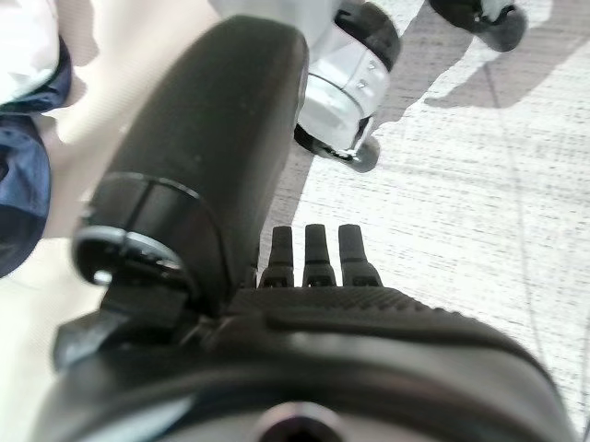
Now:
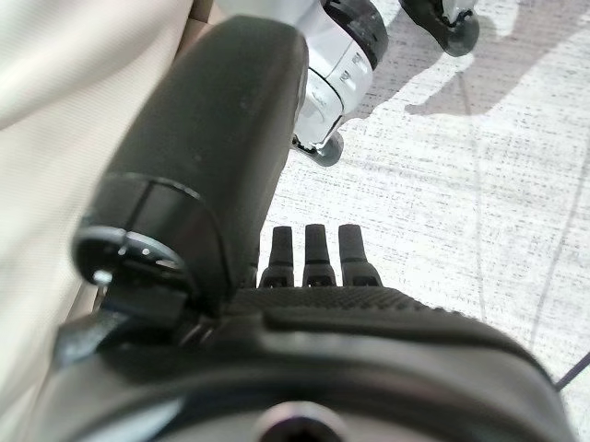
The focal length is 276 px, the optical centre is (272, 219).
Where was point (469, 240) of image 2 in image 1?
[524, 245]
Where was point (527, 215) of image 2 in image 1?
[587, 215]
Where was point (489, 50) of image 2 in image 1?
[532, 44]
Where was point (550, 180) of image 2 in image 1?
out of view
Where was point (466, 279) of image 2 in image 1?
[522, 287]
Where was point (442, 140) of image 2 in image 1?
[488, 140]
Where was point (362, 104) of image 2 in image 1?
[398, 108]
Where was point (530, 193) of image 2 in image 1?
[588, 192]
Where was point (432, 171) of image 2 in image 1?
[479, 173]
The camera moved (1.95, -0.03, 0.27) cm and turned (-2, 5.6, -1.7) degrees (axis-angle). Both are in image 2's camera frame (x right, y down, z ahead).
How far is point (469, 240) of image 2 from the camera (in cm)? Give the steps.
In image 1: (524, 245)
Lens distortion: small
Corrected for the turn = (524, 245) rotated by (2, -5.6, 1.7) degrees = (477, 240)
Shift in x = 477 - 469 = 8 px, too small to triangulate
Depth: about 50.7 cm
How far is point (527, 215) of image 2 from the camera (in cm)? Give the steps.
In image 1: (587, 215)
Lens distortion: small
Corrected for the turn = (587, 215) rotated by (2, -5.6, 1.7) degrees = (531, 214)
Shift in x = 531 - 527 = 4 px, too small to triangulate
Depth: about 47.8 cm
